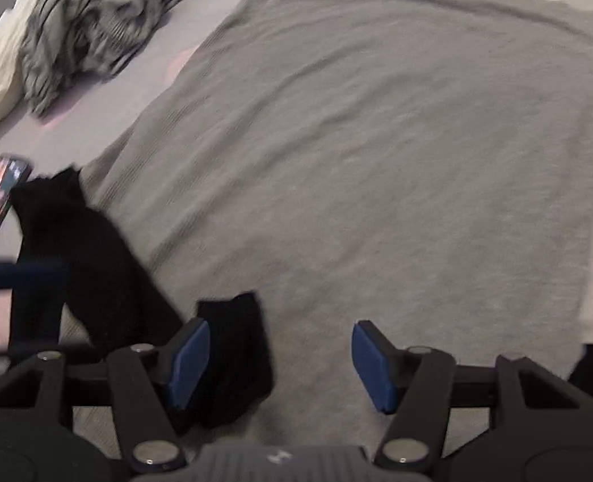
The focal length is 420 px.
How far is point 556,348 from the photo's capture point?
19.2cm

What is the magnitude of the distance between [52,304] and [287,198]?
16.3 cm

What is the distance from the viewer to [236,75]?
1.153ft

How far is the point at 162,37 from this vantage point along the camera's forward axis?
0.428 meters

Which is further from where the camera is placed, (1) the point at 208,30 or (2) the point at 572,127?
(1) the point at 208,30

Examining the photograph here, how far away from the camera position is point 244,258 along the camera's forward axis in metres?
0.269

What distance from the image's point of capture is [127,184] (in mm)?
322

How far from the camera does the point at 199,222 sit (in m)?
0.291

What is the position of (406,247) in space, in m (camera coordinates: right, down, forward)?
(0.065, 0.004, 0.246)

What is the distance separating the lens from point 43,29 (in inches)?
14.06

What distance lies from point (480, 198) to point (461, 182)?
0.017 meters

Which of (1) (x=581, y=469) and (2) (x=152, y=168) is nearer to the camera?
(1) (x=581, y=469)

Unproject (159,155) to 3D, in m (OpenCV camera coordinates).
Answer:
(-0.111, -0.069, 0.327)

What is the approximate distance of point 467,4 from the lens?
33.1cm

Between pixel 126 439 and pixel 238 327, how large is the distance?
6.97 inches

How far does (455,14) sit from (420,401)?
1.210 ft

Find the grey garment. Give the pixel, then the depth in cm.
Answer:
(380, 141), 28.4 cm

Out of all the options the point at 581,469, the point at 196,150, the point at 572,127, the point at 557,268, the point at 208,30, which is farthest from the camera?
the point at 208,30
